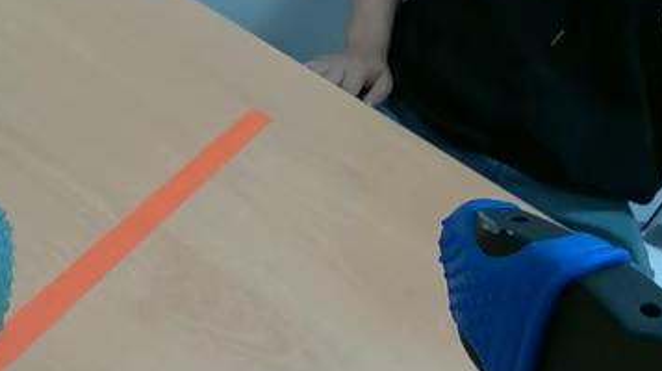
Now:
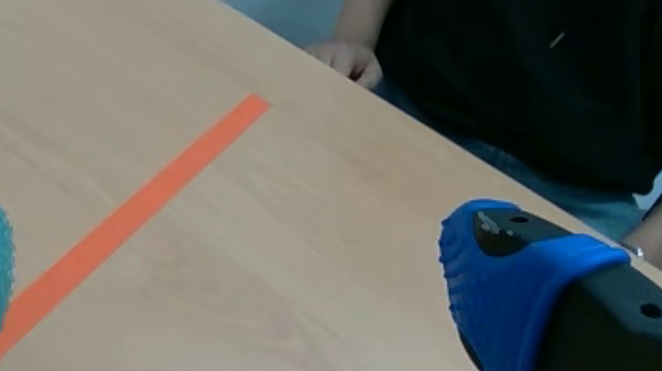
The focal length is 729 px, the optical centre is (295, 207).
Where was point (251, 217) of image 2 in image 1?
[251, 231]
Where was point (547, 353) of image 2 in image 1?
on the gripper
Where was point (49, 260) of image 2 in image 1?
[50, 274]
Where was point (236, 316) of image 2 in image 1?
[236, 330]
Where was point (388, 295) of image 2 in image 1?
[387, 310]
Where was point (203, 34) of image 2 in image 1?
[204, 48]
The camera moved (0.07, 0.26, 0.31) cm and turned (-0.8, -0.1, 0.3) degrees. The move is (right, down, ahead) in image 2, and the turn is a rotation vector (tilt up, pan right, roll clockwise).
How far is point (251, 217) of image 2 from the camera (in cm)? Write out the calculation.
In image 1: (251, 231)
Lens distortion: small
With the camera's turn undone = (251, 231) rotated by (0.8, 0.1, -0.3) degrees = (252, 221)
Disparity in y = 221 - 217 = 4 px, too small to triangulate
Estimated depth ≈ 50.5 cm
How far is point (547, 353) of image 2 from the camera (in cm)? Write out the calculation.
In image 1: it moves with the camera, so can't triangulate
Estimated depth ≈ 10.0 cm
